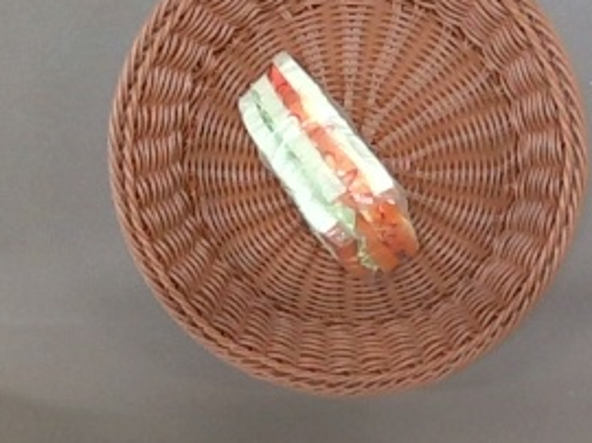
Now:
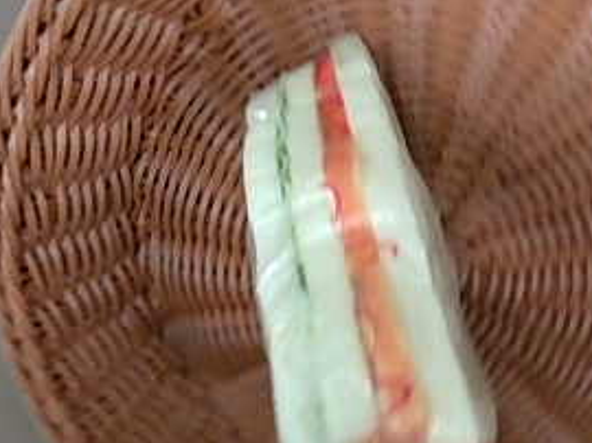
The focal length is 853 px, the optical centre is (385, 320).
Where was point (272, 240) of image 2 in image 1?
[272, 144]
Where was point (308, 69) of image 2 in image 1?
[264, 76]
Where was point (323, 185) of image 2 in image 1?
[289, 116]
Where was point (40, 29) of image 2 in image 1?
[130, 87]
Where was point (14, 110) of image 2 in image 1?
[123, 132]
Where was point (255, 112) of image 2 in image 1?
[243, 104]
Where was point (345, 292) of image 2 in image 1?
[316, 148]
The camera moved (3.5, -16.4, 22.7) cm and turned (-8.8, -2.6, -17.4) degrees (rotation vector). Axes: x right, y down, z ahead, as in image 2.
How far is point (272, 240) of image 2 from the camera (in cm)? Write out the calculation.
Match in image 1: (272, 144)
Lens distortion: small
Corrected for the turn = (272, 144) rotated by (8.8, 2.6, 17.4) degrees = (387, -17)
Disparity in y = -17 - 240 = -257 px
Pixels from centre = -17 - 320 = -337 px
Depth = (focal length * move down - pixels from centre * move ahead) / disparity = (853 * (-16.4) - (-337) * 22.7) / (-257) = (-13989.2 - (-7649.9)) / (-257) = -6339.3 / (-257) = 24.7 cm
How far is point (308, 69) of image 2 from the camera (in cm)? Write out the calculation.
Match in image 1: (264, 76)
Lens distortion: small
Corrected for the turn = (264, 76) rotated by (8.8, 2.6, 17.4) degrees = (400, -92)
Disparity in y = -92 - 69 = -161 px
Pixels from centre = -92 - 320 = -412 px
Depth = (focal length * move down - pixels from centre * move ahead) / disparity = (853 * (-16.4) - (-412) * 22.7) / (-161) = (-13989.2 - (-9352.4)) / (-161) = -4636.8 / (-161) = 28.8 cm
